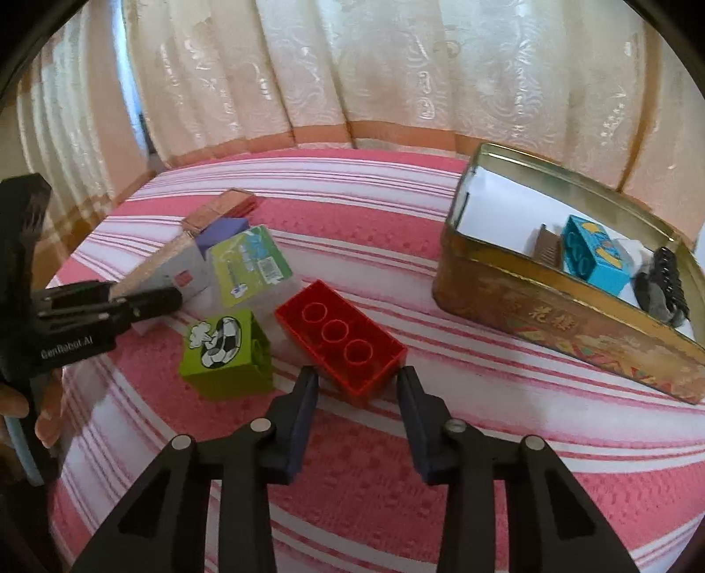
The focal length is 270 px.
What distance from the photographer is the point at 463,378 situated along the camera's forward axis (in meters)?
0.127

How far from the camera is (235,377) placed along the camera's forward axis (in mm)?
113

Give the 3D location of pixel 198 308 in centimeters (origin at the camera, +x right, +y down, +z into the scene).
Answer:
(-11.4, 0.4, 17.3)

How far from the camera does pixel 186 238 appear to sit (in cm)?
16.1

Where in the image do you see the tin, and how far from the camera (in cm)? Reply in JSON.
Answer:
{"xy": [551, 318], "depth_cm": 11.5}

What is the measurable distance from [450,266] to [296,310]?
0.081m

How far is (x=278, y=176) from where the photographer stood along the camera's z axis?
30.6 cm

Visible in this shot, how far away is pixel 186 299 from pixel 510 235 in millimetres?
256

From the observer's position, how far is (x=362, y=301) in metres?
0.165

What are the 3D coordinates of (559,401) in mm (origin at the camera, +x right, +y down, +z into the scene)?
(111, 53, 109)

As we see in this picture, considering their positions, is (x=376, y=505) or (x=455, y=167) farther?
(x=455, y=167)

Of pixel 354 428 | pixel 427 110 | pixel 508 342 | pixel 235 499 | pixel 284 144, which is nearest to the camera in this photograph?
pixel 235 499

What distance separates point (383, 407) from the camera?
12.2 cm

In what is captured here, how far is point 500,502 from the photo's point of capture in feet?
0.276

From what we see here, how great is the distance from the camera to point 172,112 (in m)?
0.342

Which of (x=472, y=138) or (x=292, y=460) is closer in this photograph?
(x=292, y=460)

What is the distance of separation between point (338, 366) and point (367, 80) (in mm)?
373
